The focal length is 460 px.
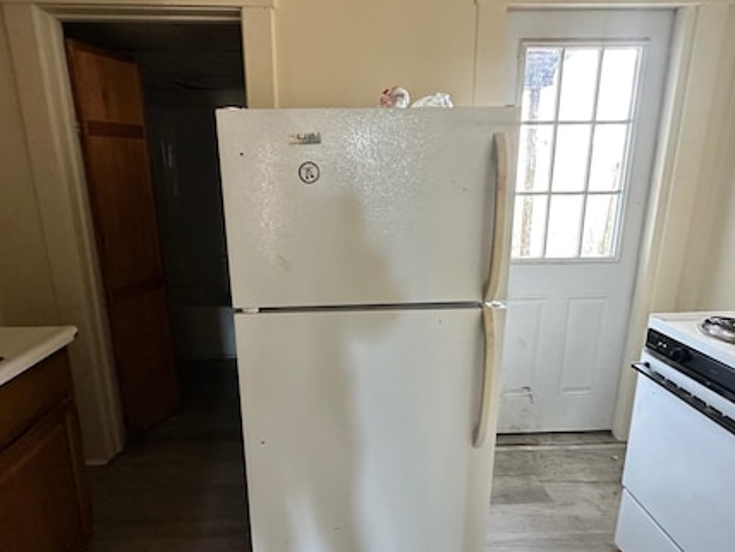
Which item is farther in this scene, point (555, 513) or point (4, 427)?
point (555, 513)

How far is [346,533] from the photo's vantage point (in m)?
1.48

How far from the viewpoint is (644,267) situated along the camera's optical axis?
7.33 feet

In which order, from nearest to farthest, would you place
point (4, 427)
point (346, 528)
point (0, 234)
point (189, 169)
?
point (4, 427) < point (346, 528) < point (0, 234) < point (189, 169)

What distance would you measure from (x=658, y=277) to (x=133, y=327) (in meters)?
2.62

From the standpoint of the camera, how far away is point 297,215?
1.24 metres

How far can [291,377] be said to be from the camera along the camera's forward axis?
4.39 feet

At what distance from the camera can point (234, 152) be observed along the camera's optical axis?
46.9 inches

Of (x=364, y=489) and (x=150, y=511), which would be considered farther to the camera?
(x=150, y=511)

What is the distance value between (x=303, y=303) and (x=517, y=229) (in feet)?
4.50

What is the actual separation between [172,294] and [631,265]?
2.99m

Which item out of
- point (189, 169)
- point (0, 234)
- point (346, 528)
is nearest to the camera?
point (346, 528)

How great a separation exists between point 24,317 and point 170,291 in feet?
4.53

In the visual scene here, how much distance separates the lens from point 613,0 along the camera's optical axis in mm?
1954

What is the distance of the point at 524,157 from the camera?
2.19 metres

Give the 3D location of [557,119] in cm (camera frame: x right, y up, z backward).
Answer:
(87, 72, -216)

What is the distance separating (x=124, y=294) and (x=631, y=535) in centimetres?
242

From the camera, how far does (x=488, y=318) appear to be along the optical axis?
1329mm

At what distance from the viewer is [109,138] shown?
2155 mm

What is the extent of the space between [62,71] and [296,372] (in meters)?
1.66

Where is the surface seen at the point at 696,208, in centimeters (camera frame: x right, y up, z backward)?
(149, 30, -216)

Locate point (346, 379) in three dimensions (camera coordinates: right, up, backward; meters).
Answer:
(-0.07, -0.31, -1.36)

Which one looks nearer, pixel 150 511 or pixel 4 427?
pixel 4 427
